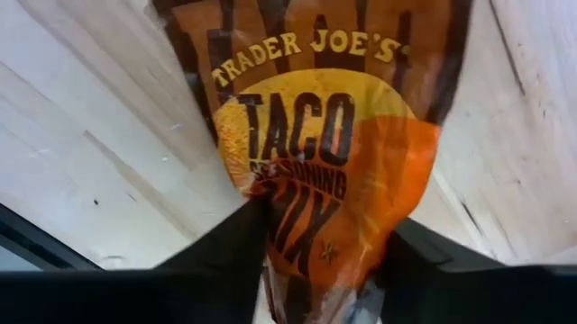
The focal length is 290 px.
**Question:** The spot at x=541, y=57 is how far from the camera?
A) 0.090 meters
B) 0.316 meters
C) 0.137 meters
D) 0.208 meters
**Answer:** A

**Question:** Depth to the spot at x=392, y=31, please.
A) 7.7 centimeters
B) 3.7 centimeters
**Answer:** A

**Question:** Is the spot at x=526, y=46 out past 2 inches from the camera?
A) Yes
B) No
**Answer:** A

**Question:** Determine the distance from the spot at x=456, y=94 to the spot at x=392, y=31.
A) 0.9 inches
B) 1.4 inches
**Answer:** B

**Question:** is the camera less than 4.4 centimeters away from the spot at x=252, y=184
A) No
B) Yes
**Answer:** A

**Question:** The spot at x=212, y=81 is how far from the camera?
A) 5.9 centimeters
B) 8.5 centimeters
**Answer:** B

